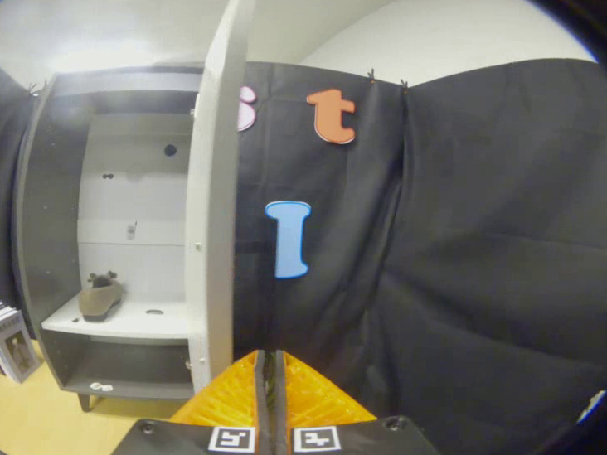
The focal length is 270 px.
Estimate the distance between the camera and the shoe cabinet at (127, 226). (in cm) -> Estimated at 65.6 cm.
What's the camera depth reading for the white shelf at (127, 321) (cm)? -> Close to 46.1 cm.
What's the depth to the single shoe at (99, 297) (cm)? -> 44.4 cm, roughly.
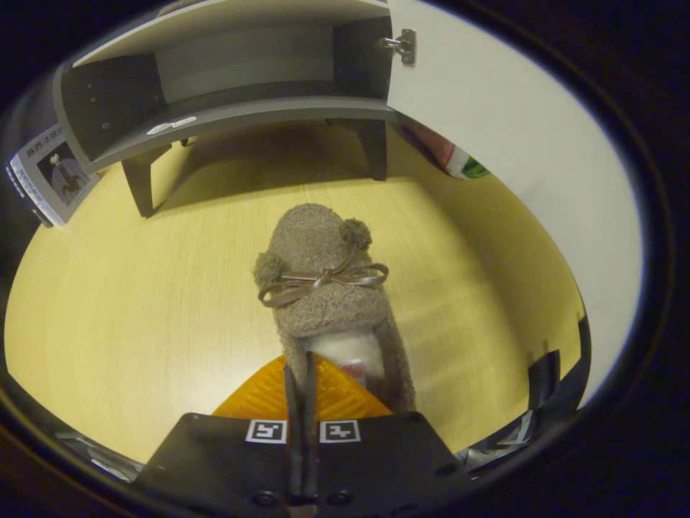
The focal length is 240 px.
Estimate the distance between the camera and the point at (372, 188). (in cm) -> Estimated at 30.6 cm.
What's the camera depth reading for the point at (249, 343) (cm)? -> Close to 17.5 cm.
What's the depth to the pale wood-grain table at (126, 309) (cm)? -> 16.4 cm, roughly.
